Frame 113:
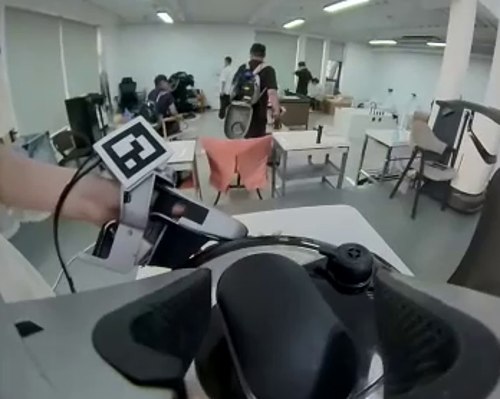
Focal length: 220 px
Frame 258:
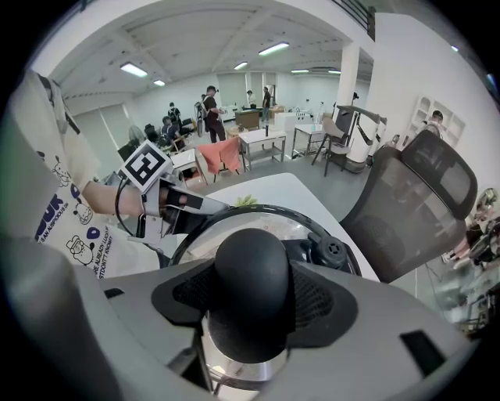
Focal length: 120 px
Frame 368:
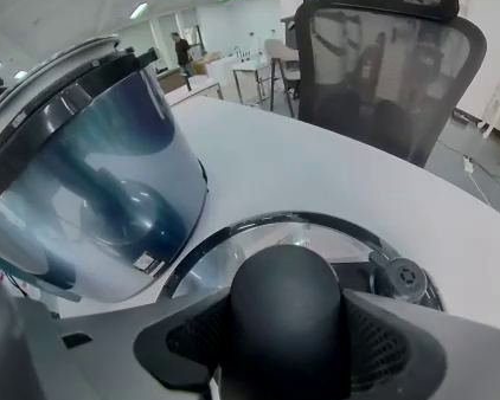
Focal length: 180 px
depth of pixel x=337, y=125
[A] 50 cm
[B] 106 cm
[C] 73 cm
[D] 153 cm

[A]

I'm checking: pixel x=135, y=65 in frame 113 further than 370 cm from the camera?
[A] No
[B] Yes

[B]

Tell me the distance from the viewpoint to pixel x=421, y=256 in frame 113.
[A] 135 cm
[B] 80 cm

[A]

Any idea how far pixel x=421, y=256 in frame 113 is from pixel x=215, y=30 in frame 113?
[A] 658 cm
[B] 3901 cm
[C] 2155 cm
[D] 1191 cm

[A]

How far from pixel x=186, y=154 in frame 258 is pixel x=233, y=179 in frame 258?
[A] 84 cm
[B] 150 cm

[A]

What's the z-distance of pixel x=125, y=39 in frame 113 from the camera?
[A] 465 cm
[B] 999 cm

[A]

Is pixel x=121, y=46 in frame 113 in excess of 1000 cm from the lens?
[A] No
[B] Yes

[A]

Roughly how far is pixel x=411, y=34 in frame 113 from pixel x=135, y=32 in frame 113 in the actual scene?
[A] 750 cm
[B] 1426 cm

[A]

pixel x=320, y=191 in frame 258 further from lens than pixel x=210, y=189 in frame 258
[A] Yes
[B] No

[B]

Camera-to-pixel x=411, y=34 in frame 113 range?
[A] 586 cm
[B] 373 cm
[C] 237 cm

[B]

